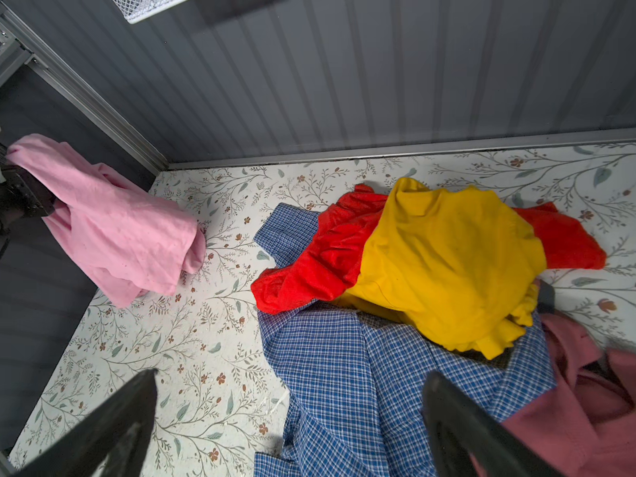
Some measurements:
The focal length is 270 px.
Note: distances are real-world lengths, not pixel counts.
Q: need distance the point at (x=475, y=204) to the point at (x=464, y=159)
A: Roughly 225 millimeters.
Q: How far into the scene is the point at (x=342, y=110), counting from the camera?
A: Roughly 515 millimeters.
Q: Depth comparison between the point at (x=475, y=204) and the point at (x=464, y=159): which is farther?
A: The point at (x=464, y=159).
